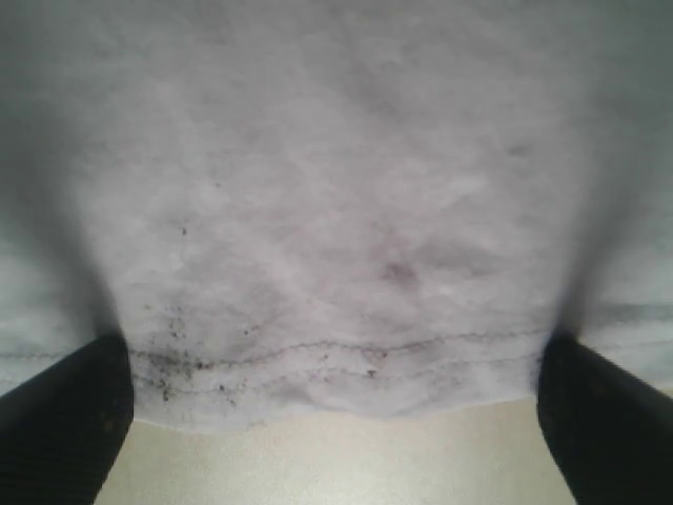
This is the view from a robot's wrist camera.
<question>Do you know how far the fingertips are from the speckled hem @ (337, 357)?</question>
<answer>0.5 cm</answer>
